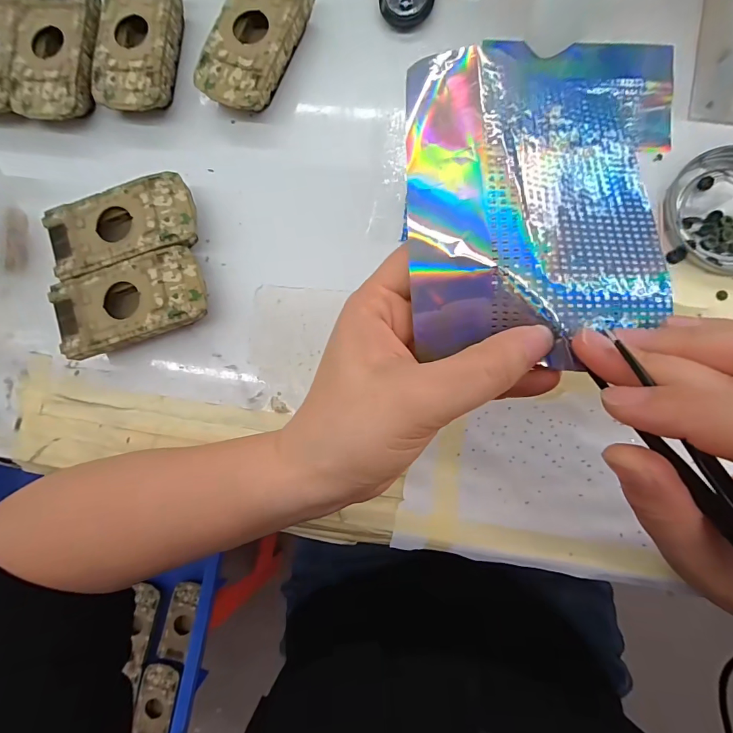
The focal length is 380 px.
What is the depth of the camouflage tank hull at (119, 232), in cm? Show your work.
Edges: (51, 242), (194, 204)
True span ≈ 10.1 cm
Apparent span = √((194 - 51)² + (242 - 204)²) = 148 px
Depth = focal length × true span / apparent span = 380 × 10.1 / 148 = 25.9 cm
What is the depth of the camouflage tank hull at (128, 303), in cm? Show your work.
Edges: (58, 327), (203, 278)
True span ≈ 10.2 cm
Apparent span = √((203 - 58)² + (327 - 278)²) = 153 px
Depth = focal length × true span / apparent span = 380 × 10.2 / 153 = 25.3 cm
